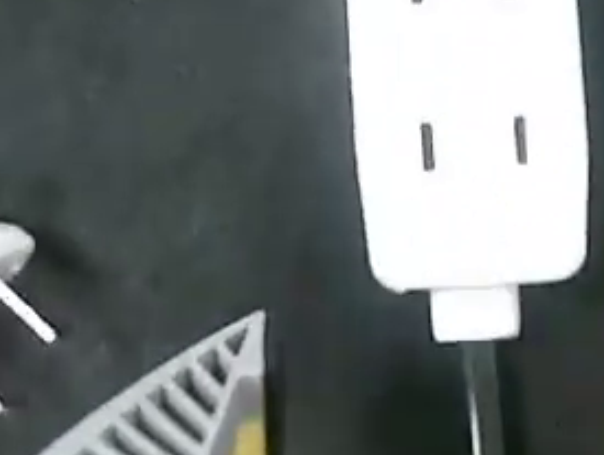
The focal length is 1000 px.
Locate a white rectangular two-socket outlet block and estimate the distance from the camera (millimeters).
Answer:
[466, 102], 129 millimeters

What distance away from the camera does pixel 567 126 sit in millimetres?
128

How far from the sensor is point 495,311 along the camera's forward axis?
0.448 feet

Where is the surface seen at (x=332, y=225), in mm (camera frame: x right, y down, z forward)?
(5, 0, 146)

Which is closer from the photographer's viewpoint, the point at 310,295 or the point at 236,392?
the point at 236,392

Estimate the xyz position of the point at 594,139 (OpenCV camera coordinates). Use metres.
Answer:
(0.043, -0.013, 0.144)

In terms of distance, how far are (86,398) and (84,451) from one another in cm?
4.6

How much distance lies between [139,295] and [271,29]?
4.4cm

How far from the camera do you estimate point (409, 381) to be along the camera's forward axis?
14.4 centimetres

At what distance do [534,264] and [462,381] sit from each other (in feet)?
0.07

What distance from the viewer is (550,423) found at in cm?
14.3

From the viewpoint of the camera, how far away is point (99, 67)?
0.15 meters

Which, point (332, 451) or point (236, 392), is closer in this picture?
point (236, 392)

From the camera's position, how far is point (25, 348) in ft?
0.48

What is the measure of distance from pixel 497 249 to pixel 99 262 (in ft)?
0.19

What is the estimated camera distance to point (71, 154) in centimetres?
14.9

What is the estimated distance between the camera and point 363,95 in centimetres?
13.0
